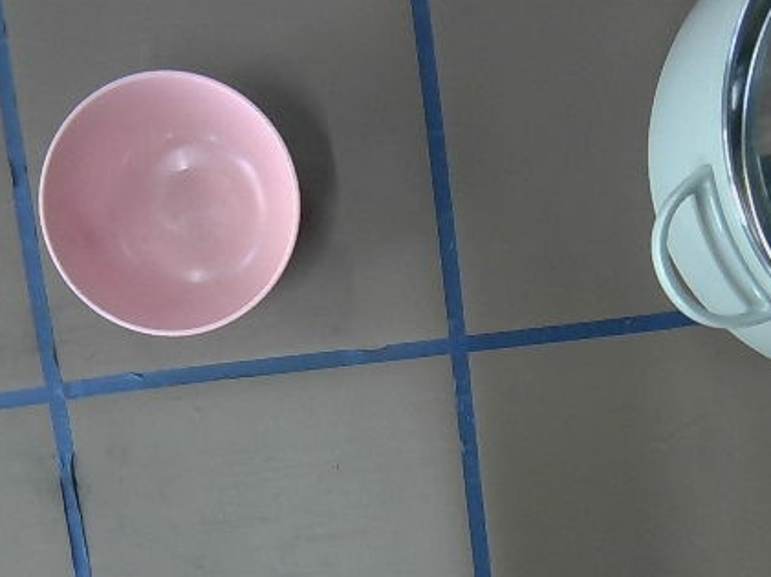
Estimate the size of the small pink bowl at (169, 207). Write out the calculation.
Physical size ≈ 13.3 cm
Edge pixels: (169, 72), (169, 334)
Size in the image = 334 - 72 = 262 px
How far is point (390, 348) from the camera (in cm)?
49.5
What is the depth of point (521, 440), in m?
0.499
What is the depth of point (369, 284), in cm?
49.1
